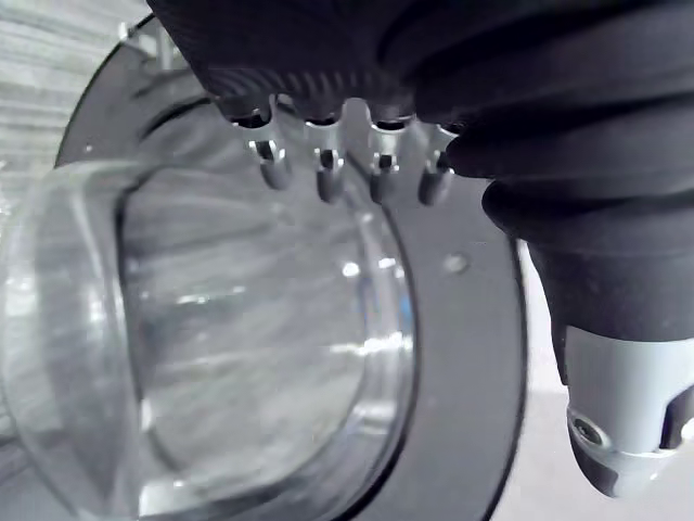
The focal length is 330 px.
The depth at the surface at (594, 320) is 2.6in.
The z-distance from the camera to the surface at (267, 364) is 7.8in.
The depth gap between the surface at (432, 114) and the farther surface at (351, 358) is 5.0in.
